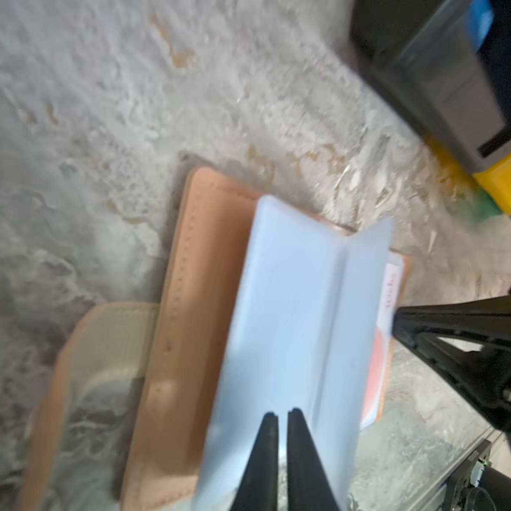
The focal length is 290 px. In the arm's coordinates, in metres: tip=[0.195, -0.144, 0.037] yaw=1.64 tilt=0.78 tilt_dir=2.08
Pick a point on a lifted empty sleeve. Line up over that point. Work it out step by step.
Lifted empty sleeve: at (302, 310)
Where the gripper would land: (256, 401)
Offset right in the picture ≈ 0.025 m
Offset up in the picture ≈ 0.027 m
Picture right, in the arm's axes = (cos(yaw), sin(yaw)) = (cos(1.64), sin(1.64)) = (-0.069, 0.998)
Picture up, in the arm's axes = (-sin(yaw), cos(yaw)) = (-0.998, -0.069)
Move = offset right × picture right + offset up × picture up = 0.025 × (-0.069, 0.998) + 0.027 × (-0.998, -0.069) = (-0.029, 0.023) m
Goal = tip + move = (0.195, -0.144) + (-0.029, 0.023) = (0.166, -0.121) m
Distance to move = √((-0.029)² + 0.023²) = 0.037 m
Already lined up (within 0.02 m)? 0.037 ≥ 0.02, so no
